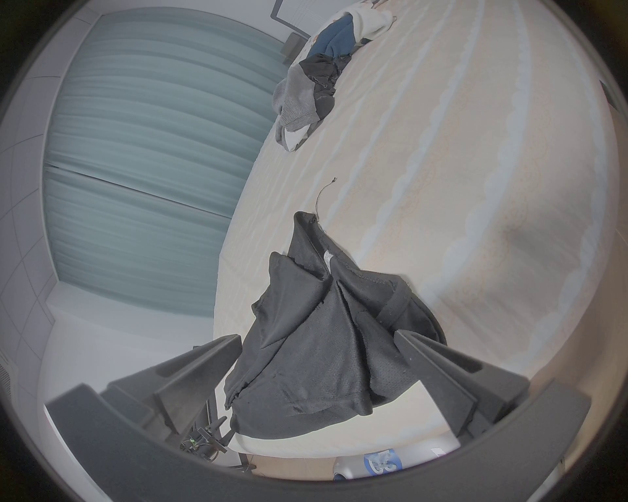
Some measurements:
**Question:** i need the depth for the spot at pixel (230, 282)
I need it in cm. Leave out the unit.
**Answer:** 69.0

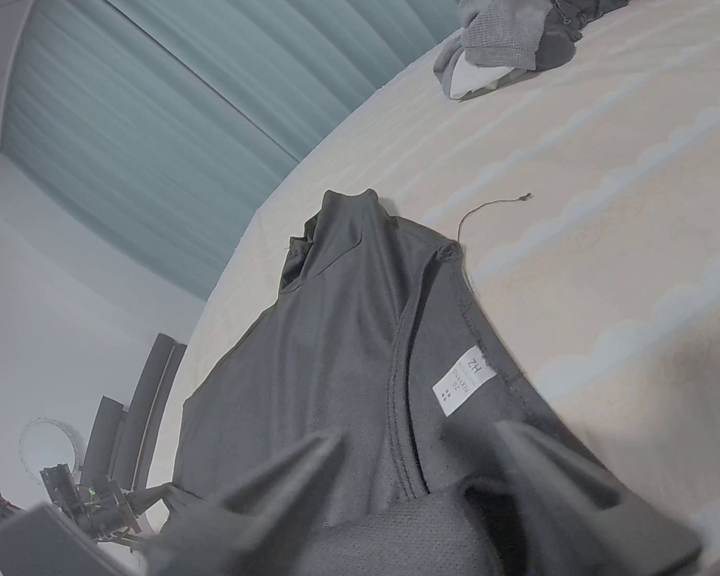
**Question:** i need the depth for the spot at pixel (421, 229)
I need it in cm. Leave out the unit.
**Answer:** 20.1

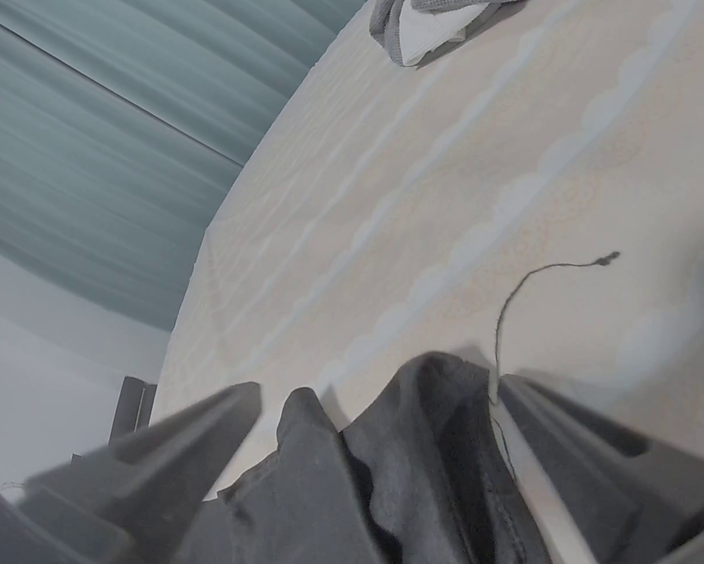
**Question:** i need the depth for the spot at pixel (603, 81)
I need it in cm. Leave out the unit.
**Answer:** 8.9

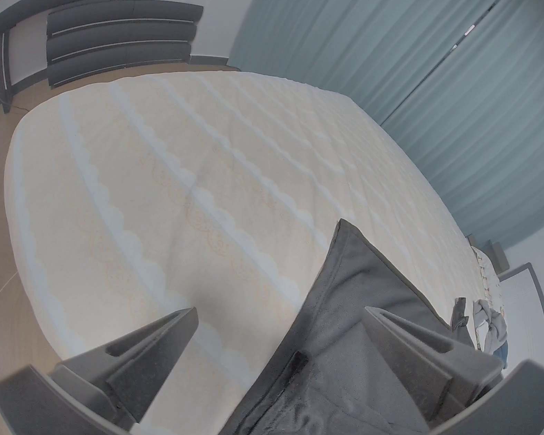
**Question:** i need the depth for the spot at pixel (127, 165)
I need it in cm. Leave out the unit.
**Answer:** 14.1

